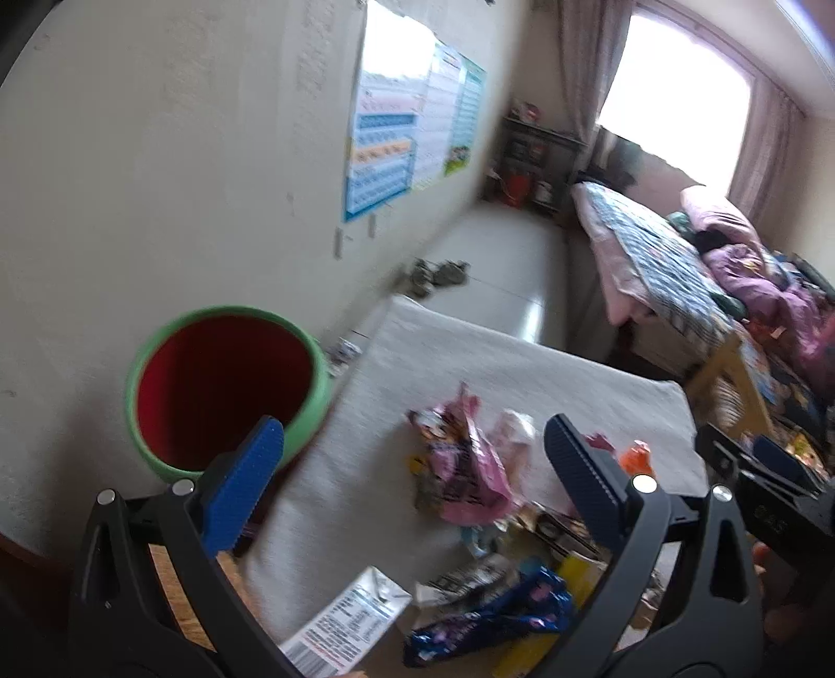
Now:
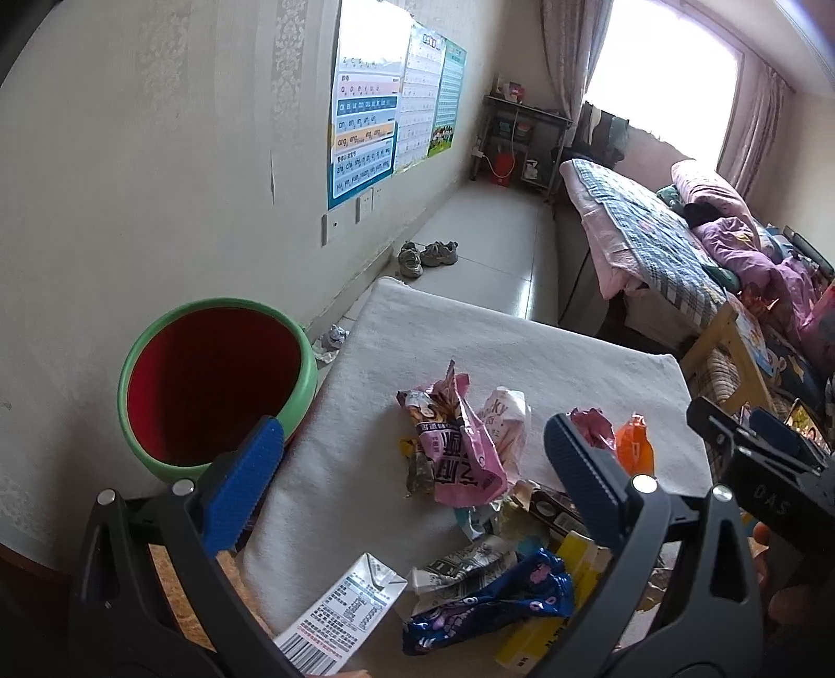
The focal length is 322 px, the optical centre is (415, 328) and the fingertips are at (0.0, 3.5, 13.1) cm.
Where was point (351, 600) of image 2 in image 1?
[356, 611]
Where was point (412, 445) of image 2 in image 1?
[420, 463]
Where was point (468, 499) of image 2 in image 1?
[474, 518]
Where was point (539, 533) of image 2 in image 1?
[541, 553]
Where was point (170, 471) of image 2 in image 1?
[175, 473]
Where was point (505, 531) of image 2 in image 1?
[509, 550]
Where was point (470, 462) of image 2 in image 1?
[477, 482]
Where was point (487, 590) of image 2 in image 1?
[489, 606]
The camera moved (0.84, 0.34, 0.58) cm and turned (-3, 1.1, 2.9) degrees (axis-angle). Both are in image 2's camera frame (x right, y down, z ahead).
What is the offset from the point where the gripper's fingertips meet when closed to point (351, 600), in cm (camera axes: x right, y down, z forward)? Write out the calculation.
Same point in image 1: (356, 611)
Lens distortion: too large to triangulate
Depth by eye ≈ 14.6 cm
Right of the camera ≈ -4.1 cm
Down from the camera ≈ 17.4 cm
Offset = (right, down, depth) - fingertips = (-4.1, 17.4, 14.6) - (0.0, 3.5, 13.1) = (-4.1, 13.9, 1.5) cm
If I closed now, would that point be between the fingertips? no
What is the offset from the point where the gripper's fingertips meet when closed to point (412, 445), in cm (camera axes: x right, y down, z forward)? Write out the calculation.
Same point in image 1: (420, 463)
Lens distortion: small
Corrected for the turn = (420, 463) rotated by (3, -1.1, -2.9) degrees = (420, 443)
Shift in x = 420 - 412 = 8 px, too small to triangulate
Depth by eye ≈ 27.5 cm
Right of the camera ≈ -0.3 cm
Down from the camera ≈ 10.6 cm
Offset = (right, down, depth) - fingertips = (-0.3, 10.6, 27.5) - (0.0, 3.5, 13.1) = (-0.3, 7.1, 14.4) cm
If I closed now, would that point be between the fingertips? no
